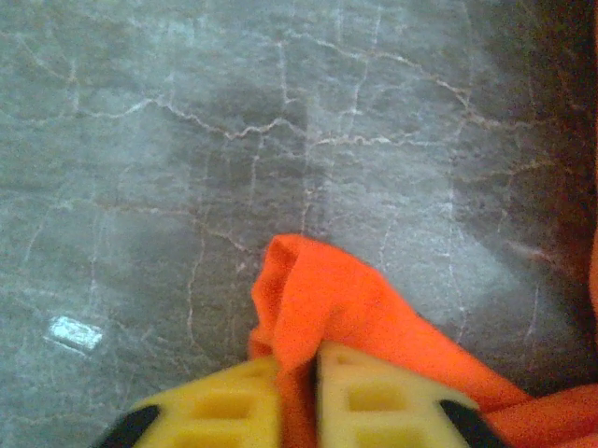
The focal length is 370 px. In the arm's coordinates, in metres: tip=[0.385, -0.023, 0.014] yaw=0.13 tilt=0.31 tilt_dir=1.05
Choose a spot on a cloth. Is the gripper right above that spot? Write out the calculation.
Cloth: pixel (316, 294)
Going straight down, the gripper lands at: (299, 360)
Offset right in the image ~ 0.003 m
Offset up in the image ~ 0.021 m
Image right, in the arm's axes = (cos(yaw), sin(yaw)) = (cos(0.13), sin(0.13)) = (0.992, 0.130)
Image up, in the arm's axes = (-sin(yaw), cos(yaw)) = (-0.130, 0.992)
Move = offset right * image right + offset up * image up = 0.003 * (0.992, 0.130) + 0.021 * (-0.130, 0.992) = (0.000, 0.021) m
Goal = tip + move = (0.385, -0.023) + (0.000, 0.021) = (0.385, -0.002) m
Length of the move = sqrt(0.000**2 + 0.021**2) = 0.021 m
Lined up (within 0.02 m)? 0.021 >= 0.02, so no
